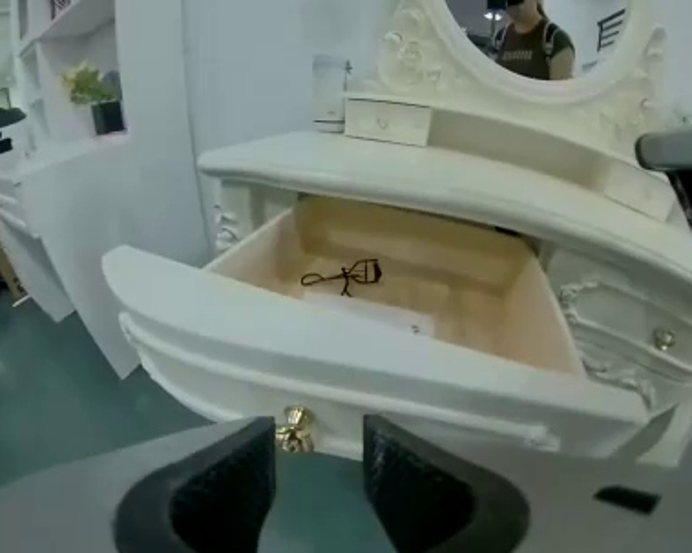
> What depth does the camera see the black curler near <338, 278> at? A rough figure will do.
around 37 centimeters
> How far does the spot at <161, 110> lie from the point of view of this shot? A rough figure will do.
around 68 centimeters
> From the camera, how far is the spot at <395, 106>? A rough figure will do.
around 49 centimeters
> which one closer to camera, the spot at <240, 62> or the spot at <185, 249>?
the spot at <240, 62>
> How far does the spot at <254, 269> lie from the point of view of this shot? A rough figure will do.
around 30 centimeters
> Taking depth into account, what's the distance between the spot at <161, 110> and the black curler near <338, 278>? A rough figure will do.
around 85 centimeters
